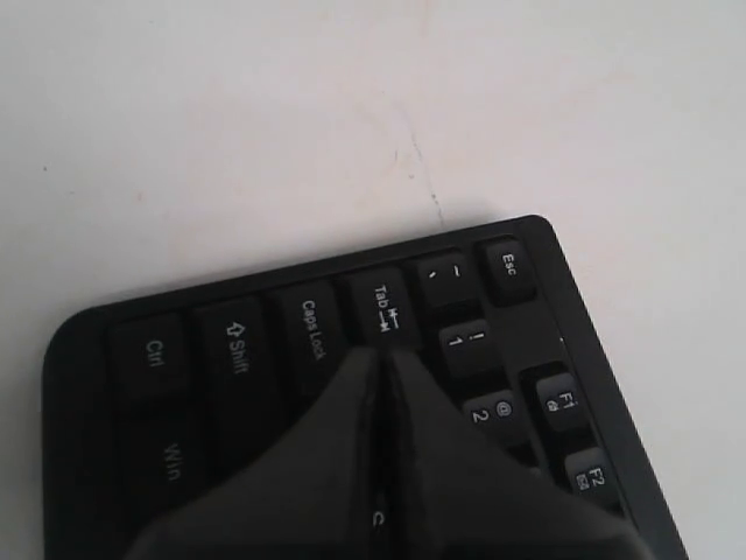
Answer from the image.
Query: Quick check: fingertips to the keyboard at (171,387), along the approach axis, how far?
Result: 1.3 cm forward.
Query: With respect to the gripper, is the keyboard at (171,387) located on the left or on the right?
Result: Going by the photo, left.
